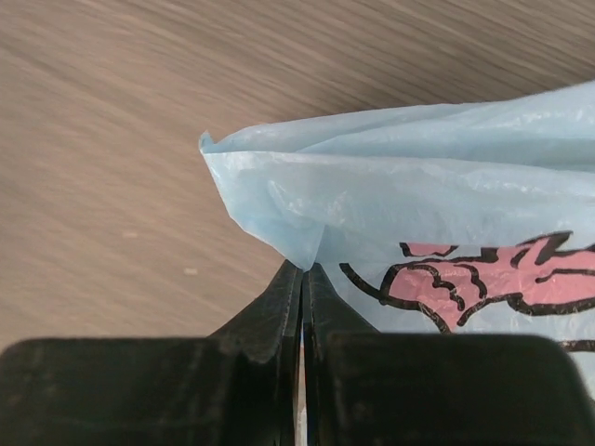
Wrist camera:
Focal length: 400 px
sensor-to-spot at pixel [77, 25] distance (inches) = 7.0
the spot at pixel [147, 29] compared to the spot at pixel [528, 225], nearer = spot at pixel [528, 225]
the spot at pixel [537, 27] compared to the spot at pixel [114, 307], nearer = spot at pixel [537, 27]
depth to the spot at pixel [23, 226] (inches) = 8.1
range the spot at pixel [114, 307] to the spot at pixel [147, 29] (inches) = 5.3
dist the spot at pixel [537, 27] to the spot at pixel [540, 298] (inches) = 4.0
the spot at pixel [540, 298] distance from lens (inches) = 5.8
point-to-point distance the spot at pixel [528, 225]–the spot at pixel [23, 226] (inches) = 9.1
